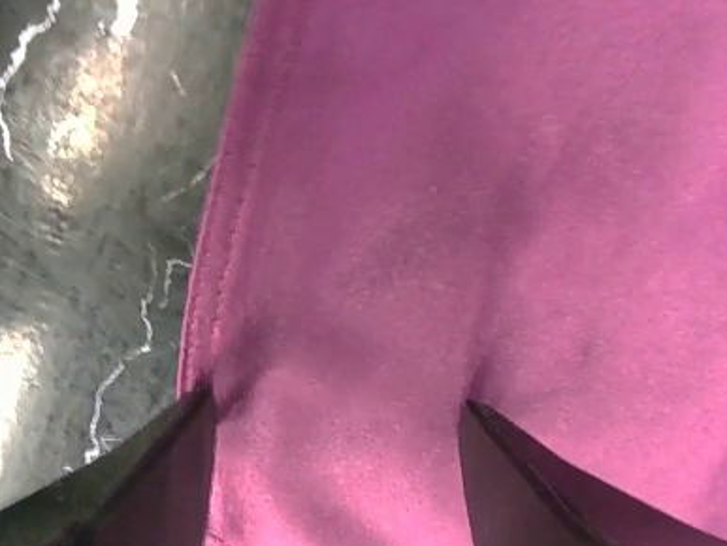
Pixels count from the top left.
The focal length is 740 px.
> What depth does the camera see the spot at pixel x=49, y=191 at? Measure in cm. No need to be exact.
About 14 cm
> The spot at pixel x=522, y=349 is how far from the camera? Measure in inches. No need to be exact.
About 6 in
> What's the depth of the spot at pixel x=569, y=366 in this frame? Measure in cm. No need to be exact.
About 14 cm
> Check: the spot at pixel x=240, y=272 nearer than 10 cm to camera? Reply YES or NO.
NO
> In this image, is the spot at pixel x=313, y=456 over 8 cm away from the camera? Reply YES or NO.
YES
